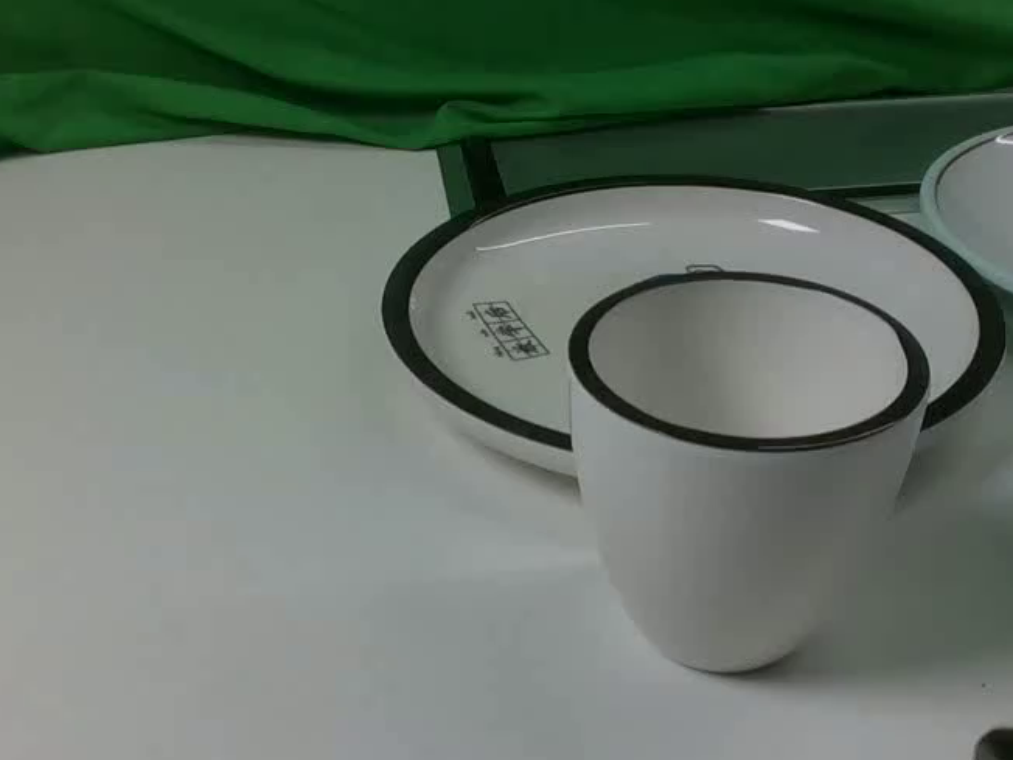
The black-rimmed cup at (744, 375) has a width of 68 mm.
The black-rimmed cup at (744, 375) lies at roughly 335 mm from the camera.
